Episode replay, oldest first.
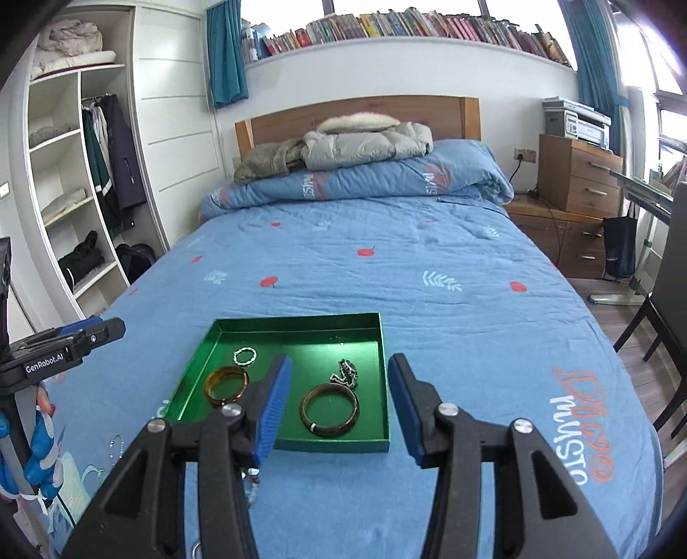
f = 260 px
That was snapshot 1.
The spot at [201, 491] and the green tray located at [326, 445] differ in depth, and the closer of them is the spot at [201, 491].
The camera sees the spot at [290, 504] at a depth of 21.0 cm.
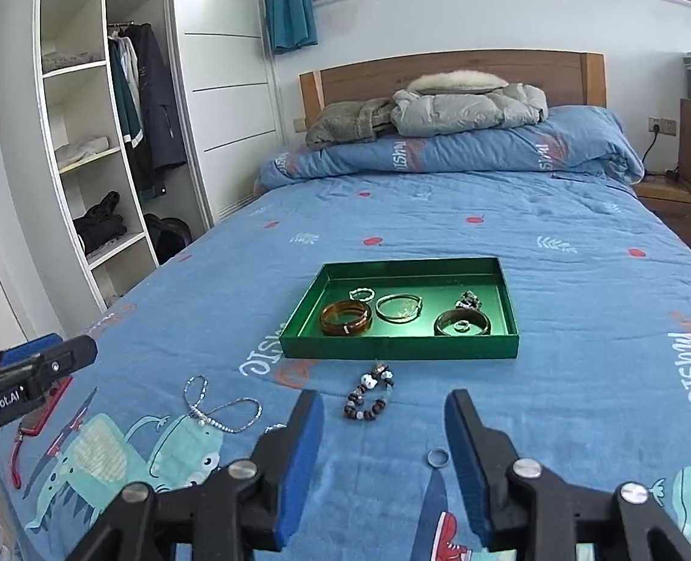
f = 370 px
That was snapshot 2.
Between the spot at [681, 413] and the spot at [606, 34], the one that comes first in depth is the spot at [681, 413].
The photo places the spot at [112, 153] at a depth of 125.2 cm.
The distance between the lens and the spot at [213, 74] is 153.8 cm.
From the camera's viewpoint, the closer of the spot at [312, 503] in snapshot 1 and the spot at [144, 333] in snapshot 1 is the spot at [312, 503] in snapshot 1.
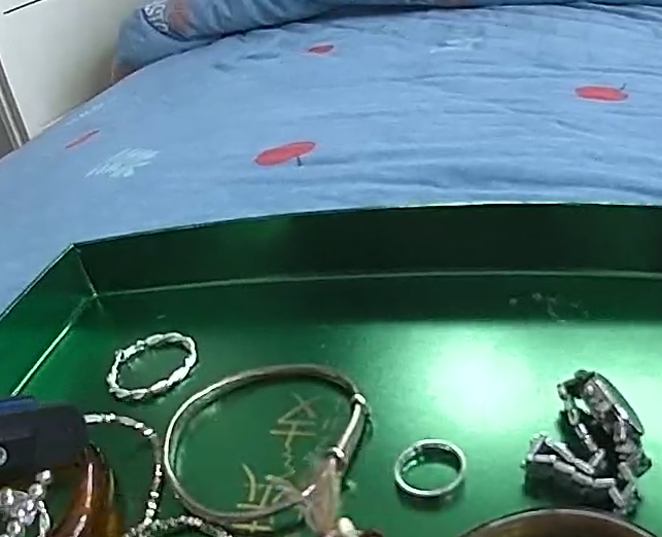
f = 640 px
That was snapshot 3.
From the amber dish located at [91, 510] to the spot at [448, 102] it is 42.0 cm.
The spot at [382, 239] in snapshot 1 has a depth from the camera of 74.0 cm.
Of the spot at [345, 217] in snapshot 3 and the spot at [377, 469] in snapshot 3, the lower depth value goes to the spot at [377, 469] in snapshot 3.
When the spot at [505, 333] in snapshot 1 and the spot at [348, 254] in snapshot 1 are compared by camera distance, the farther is the spot at [348, 254] in snapshot 1.
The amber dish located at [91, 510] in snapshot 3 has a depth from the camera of 17.4 cm.
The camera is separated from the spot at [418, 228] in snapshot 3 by 25.7 cm.
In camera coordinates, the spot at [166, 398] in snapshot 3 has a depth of 23.2 cm.
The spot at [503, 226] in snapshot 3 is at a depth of 24.5 cm.
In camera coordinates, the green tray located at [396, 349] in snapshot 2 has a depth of 43.7 cm.
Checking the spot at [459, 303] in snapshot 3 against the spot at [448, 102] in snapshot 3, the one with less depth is the spot at [459, 303] in snapshot 3.
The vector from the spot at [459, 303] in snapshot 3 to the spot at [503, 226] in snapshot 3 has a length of 3.6 cm.
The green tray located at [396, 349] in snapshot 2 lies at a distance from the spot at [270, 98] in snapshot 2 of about 200.0 cm.
